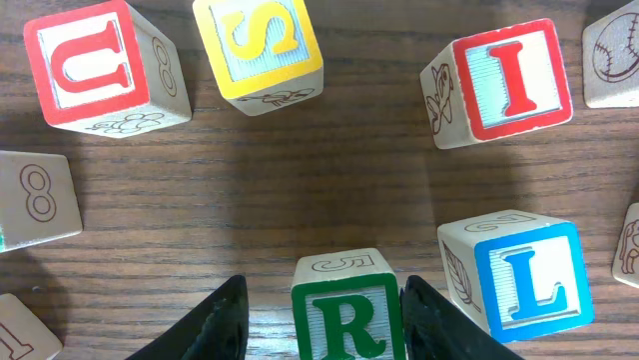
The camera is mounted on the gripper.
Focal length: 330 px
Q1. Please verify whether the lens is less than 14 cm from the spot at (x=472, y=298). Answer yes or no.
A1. Yes.

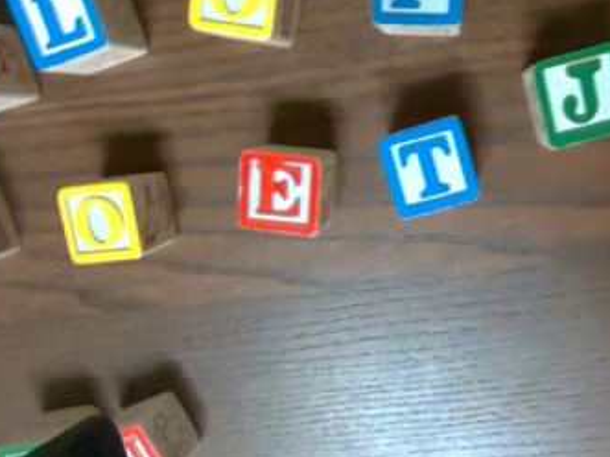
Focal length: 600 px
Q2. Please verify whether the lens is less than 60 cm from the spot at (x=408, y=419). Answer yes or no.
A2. Yes.

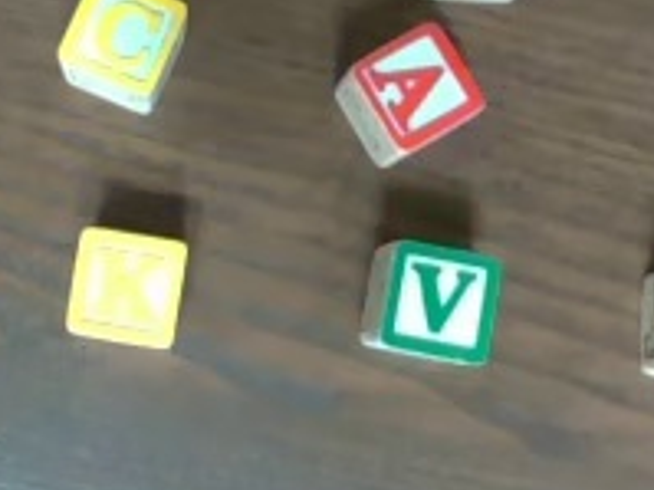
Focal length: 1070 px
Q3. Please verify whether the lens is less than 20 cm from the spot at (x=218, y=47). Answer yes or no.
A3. No.

